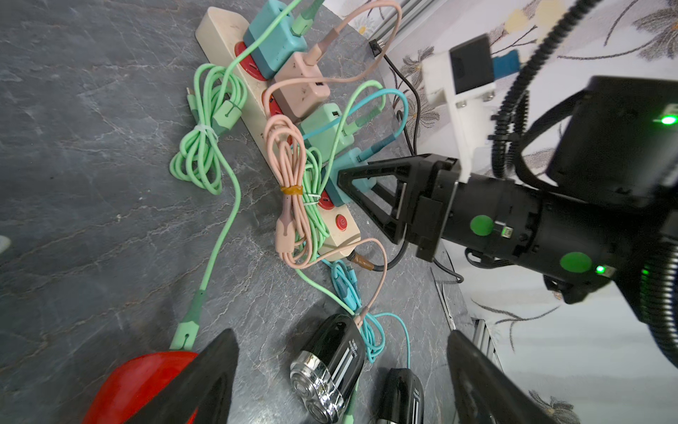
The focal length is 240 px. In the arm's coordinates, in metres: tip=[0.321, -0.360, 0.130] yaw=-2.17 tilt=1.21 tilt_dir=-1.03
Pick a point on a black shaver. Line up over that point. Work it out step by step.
Black shaver: pixel (328, 366)
Spot straight below the gripper: (219, 352)
Error right in the image ≈ 0.072 m
Error up in the image ≈ -0.008 m
Image right, in the arm's axes = (cos(yaw), sin(yaw)) = (cos(-2.17), sin(-2.17)) = (-0.564, -0.826)
Image up, in the arm's axes = (-sin(yaw), cos(yaw)) = (0.826, -0.564)
Move = error right * image right + error up * image up = 0.072 * (-0.564, -0.826) + (-0.008) * (0.826, -0.564) = (-0.047, -0.055) m
New position = tip + move = (0.321, -0.360) + (-0.047, -0.055) = (0.274, -0.415) m
Distance to move = sqrt((-0.047)^2 + (-0.055)^2) = 0.072 m
Lined up to begin with (within 0.02 m)? 0.072 >= 0.02, so no
